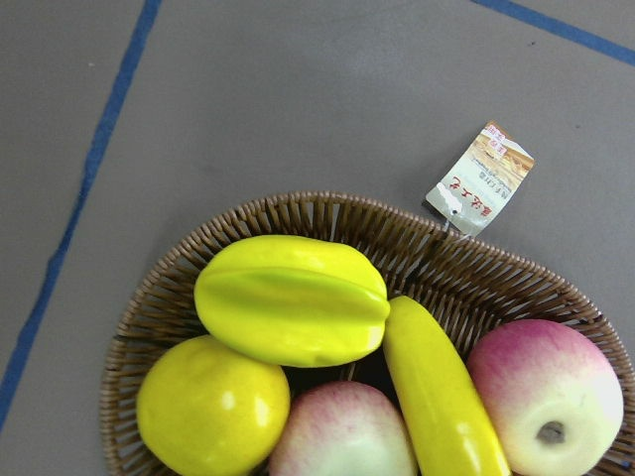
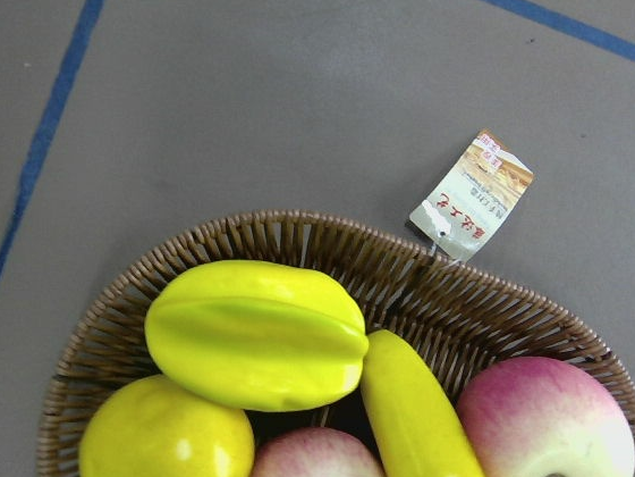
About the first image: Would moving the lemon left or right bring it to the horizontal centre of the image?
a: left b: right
b
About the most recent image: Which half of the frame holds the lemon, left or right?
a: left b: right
a
